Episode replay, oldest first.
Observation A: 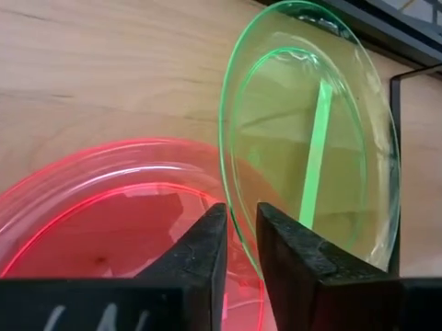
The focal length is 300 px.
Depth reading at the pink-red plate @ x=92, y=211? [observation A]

About 10.7 cm.

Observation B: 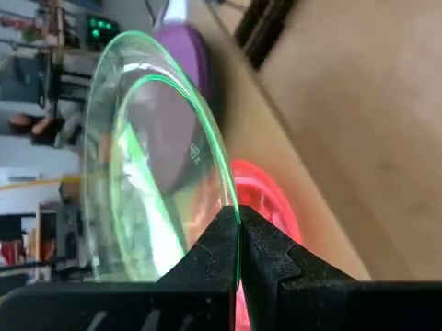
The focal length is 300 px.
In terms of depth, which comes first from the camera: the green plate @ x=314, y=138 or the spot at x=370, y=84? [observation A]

I'd say the green plate @ x=314, y=138.

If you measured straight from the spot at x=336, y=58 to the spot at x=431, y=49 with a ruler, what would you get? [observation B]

I get 10.7 cm.

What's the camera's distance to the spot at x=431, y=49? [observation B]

Around 28.1 cm.

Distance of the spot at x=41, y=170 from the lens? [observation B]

Roughly 388.6 cm.

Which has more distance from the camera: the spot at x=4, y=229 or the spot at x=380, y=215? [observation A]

It would be the spot at x=380, y=215.

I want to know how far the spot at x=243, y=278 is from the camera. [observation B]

Roughly 9.3 cm from the viewpoint.

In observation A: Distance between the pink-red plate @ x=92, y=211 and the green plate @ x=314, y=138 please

roughly 12.6 cm

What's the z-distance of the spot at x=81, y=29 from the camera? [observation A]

The camera is 10.6 cm from the spot at x=81, y=29.

